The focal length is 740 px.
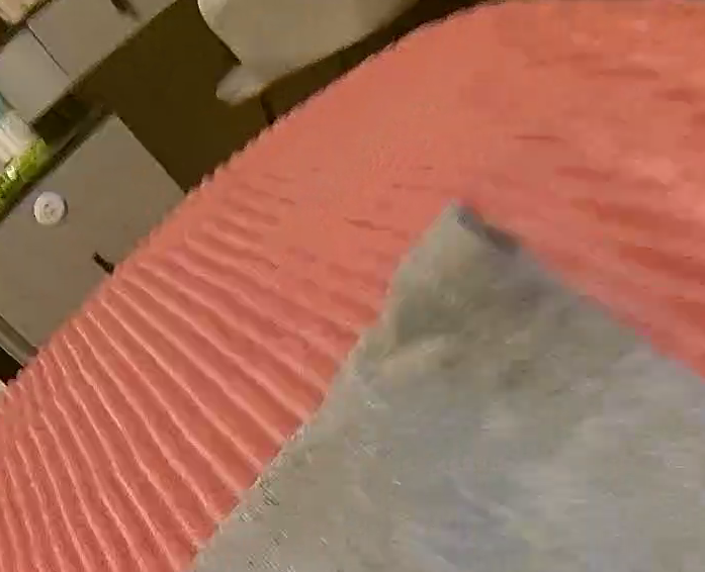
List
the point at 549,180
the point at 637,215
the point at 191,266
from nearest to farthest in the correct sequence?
the point at 637,215 → the point at 549,180 → the point at 191,266

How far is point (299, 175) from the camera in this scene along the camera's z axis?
437 millimetres

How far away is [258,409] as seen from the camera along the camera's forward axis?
0.284 metres

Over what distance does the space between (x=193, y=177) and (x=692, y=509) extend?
140.8 centimetres

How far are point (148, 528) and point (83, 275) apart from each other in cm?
118.8

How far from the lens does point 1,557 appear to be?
0.346 meters

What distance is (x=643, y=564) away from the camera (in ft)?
0.455

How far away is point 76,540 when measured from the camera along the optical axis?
0.312m

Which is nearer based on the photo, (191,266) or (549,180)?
(549,180)

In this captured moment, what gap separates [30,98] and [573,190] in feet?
4.464

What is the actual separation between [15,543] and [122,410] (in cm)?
9.0

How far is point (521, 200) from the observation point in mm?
274

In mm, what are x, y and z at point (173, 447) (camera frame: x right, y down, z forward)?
(-75, 64, 306)

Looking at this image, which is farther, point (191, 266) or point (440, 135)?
point (191, 266)

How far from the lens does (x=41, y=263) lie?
1344 mm

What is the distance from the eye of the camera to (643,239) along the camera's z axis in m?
0.220

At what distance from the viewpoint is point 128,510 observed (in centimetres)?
29.8

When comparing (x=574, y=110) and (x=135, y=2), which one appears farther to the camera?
(x=135, y=2)

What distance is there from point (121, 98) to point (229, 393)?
4.009ft

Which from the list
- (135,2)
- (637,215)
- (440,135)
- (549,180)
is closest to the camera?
(637,215)

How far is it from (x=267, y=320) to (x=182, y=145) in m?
1.201

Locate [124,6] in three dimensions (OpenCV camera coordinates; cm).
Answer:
(-43.2, -54.0, 131.9)

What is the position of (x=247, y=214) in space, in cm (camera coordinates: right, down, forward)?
(-6.1, -4.3, 44.2)
